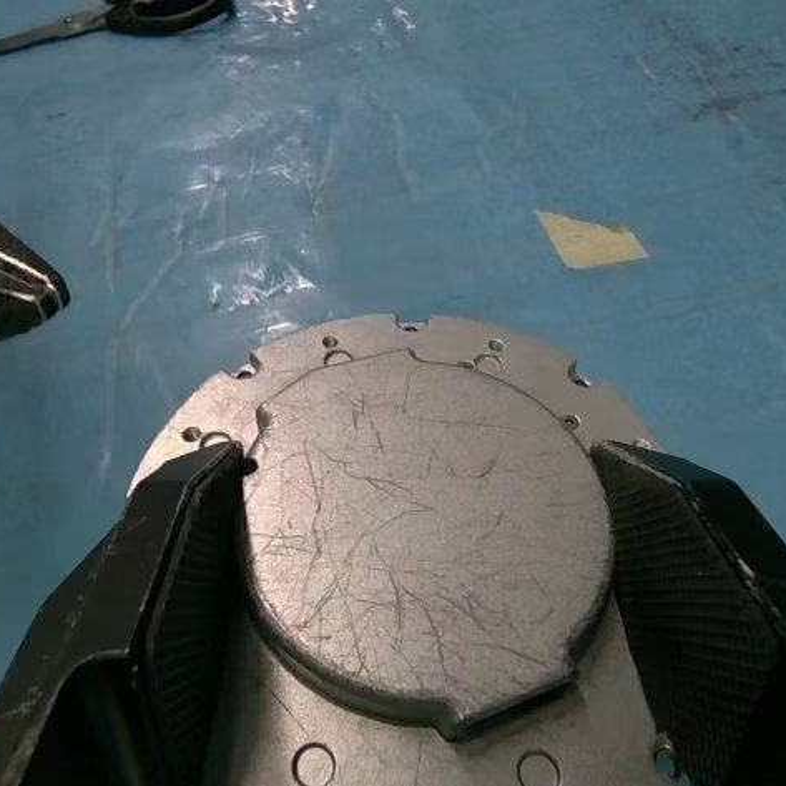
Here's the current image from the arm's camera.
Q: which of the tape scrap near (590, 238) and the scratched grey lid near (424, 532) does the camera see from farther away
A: tape scrap
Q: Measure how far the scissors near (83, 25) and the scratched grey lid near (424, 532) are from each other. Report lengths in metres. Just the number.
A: 0.330
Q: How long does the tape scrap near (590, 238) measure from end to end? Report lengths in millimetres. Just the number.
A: 29
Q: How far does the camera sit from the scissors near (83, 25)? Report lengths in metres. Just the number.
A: 0.314
